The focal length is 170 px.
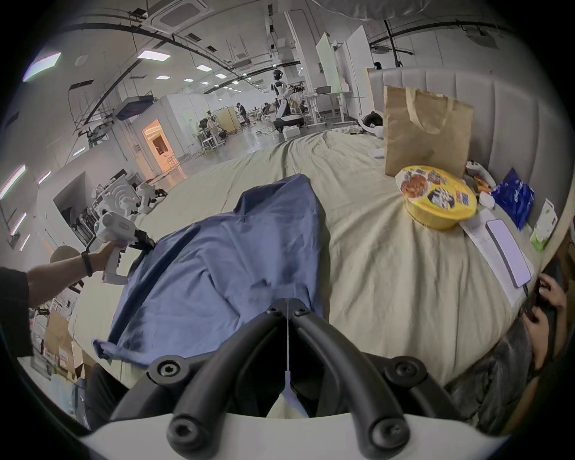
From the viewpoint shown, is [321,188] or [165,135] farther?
[165,135]

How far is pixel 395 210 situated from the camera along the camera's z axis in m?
0.315

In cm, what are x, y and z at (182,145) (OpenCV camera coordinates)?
(-422.9, -344.7, 549.3)

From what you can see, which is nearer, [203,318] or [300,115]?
[203,318]

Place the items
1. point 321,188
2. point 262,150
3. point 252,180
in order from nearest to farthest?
point 321,188 < point 252,180 < point 262,150

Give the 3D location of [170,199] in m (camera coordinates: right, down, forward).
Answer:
(-0.666, -0.179, 0.815)

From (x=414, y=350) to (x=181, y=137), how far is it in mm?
7811

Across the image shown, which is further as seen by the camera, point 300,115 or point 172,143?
point 172,143

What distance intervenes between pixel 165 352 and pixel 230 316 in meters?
0.155

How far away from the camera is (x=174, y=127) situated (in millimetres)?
4947

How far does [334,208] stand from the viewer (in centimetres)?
37.0

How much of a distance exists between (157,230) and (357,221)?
70.9 cm

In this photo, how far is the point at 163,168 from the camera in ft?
18.470

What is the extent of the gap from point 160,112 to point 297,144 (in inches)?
294.50

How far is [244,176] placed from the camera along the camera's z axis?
2.189 feet

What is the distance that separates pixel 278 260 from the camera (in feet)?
0.946

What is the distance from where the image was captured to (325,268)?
0.880 feet

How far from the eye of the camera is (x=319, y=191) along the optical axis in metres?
0.433

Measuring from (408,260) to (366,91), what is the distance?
3203 millimetres

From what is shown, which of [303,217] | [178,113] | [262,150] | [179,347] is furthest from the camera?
[178,113]

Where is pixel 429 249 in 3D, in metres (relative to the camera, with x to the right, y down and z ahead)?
(0.245, 0.032, 0.228)

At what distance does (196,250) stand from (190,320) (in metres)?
0.186

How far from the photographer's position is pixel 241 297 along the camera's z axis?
0.265 metres
